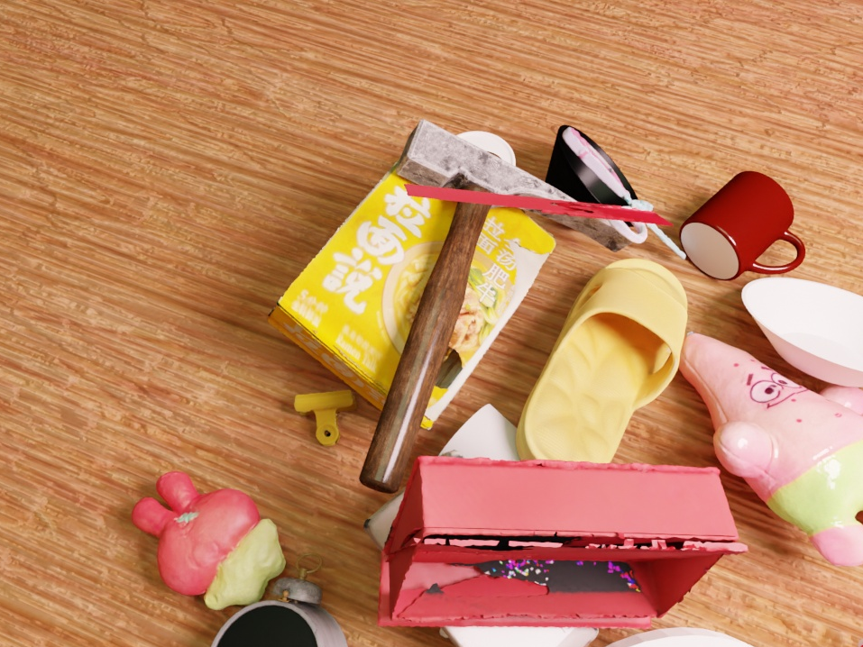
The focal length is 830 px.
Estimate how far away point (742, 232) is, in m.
0.758
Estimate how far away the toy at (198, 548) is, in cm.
67.6
